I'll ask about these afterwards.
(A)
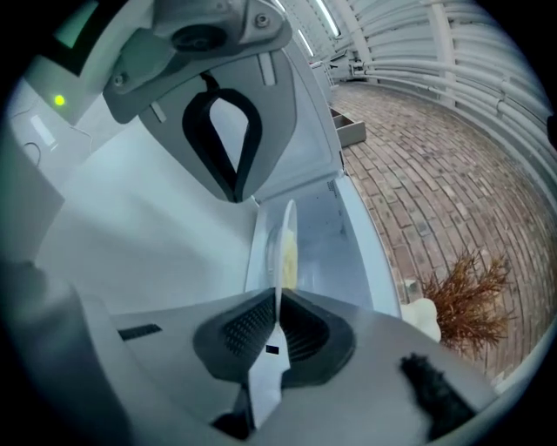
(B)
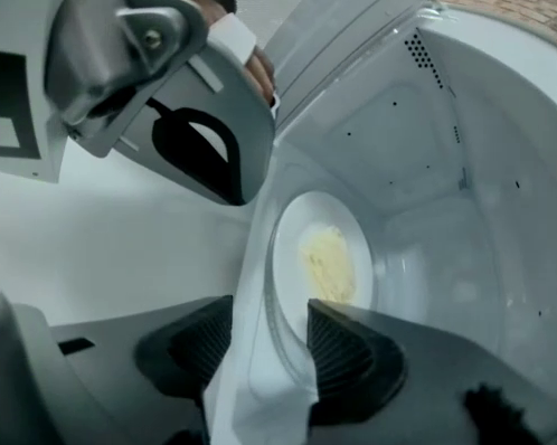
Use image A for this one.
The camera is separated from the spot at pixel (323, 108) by 17.2 centimeters.
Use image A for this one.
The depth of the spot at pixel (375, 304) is 12.3 centimeters.
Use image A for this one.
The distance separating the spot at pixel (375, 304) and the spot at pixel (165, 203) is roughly 30.5 centimeters.
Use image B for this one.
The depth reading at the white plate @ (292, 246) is 13.5 centimeters.
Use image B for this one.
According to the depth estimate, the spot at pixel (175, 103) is 5.8 centimeters from the camera.
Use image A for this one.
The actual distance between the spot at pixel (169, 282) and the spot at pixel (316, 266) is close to 42.1 centimeters.
